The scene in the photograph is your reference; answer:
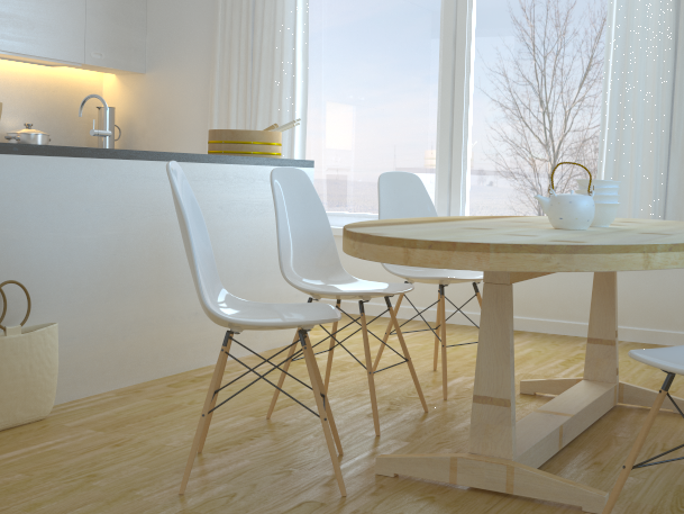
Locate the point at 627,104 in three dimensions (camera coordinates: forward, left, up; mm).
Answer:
(5337, -1555, 832)

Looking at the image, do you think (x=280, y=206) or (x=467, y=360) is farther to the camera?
(x=467, y=360)

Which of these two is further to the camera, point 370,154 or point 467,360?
point 370,154

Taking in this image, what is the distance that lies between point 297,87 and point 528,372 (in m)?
2.70

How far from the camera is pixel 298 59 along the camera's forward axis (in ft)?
20.9

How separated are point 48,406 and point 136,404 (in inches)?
14.0

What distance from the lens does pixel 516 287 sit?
19.1ft

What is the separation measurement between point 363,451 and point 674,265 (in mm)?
1181

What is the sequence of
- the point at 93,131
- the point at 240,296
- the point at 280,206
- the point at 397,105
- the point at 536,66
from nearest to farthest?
the point at 280,206, the point at 93,131, the point at 240,296, the point at 536,66, the point at 397,105

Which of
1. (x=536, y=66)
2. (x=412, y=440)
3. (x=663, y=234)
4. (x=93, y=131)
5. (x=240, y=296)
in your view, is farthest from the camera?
(x=536, y=66)

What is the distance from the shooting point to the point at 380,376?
4.38m

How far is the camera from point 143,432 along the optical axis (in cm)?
336

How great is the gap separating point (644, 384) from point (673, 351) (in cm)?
202

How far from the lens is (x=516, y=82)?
5.84 m

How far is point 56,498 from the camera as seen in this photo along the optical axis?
8.77 feet

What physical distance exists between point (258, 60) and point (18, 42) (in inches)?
58.0

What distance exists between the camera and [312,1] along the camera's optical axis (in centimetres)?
647

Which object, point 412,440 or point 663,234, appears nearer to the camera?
point 663,234

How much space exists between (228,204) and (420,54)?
2096mm

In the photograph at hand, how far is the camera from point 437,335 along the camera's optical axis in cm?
406

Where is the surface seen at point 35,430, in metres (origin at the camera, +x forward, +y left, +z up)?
(3.36, 1.02, -0.57)

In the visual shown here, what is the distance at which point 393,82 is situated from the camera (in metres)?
6.22

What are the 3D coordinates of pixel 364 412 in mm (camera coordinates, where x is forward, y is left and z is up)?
(3709, -85, -575)
